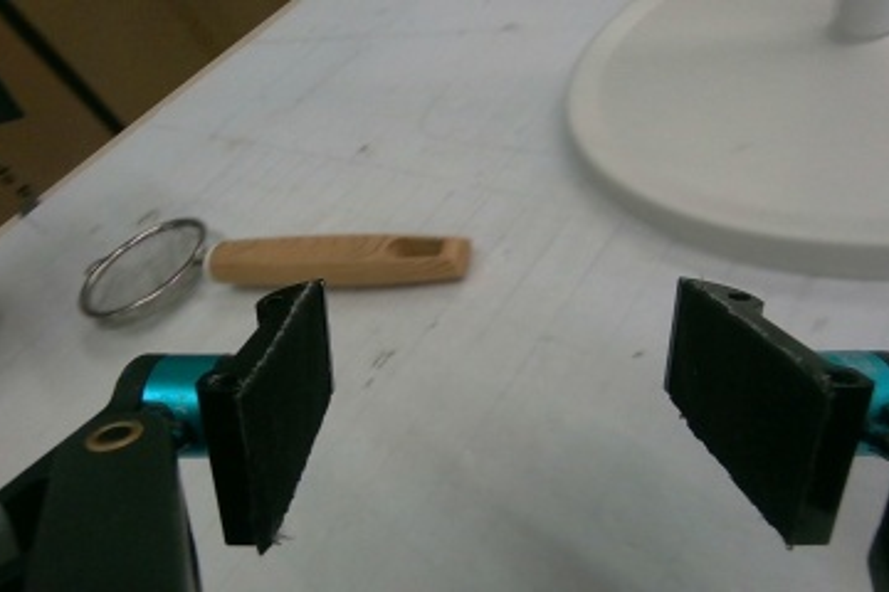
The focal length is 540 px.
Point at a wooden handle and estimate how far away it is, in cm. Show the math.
Pixel: (346, 260)
Endpoints: (339, 235), (339, 284)
Apparent size = 284 - 235 = 49 px
Real size ≈ 2.0 cm
Distance from the camera = focal length · real size / apparent size = 540 · 2.0 / 49 = 22.0 cm
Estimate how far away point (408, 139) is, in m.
0.278
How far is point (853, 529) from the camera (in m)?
0.107
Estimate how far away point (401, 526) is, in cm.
14.3
